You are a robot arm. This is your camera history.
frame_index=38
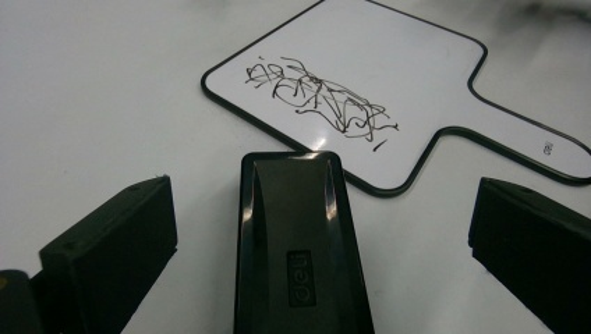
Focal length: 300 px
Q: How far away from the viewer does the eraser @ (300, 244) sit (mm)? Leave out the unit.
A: 125
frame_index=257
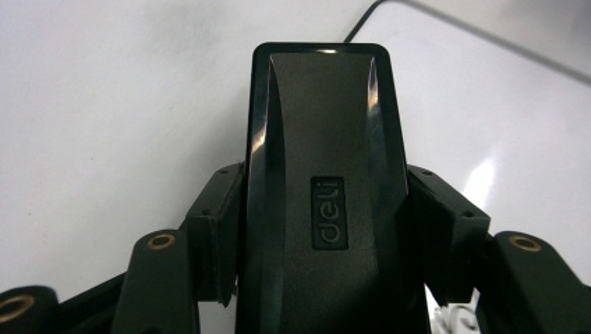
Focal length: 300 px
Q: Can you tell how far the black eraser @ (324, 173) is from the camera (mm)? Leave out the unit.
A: 82
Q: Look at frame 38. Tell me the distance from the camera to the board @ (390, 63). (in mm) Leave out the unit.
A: 245
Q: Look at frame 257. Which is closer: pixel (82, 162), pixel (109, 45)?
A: pixel (82, 162)
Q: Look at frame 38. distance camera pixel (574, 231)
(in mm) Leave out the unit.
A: 60
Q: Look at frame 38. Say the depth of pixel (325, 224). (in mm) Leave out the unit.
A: 131
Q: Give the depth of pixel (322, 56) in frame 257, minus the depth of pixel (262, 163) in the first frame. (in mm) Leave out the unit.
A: -53
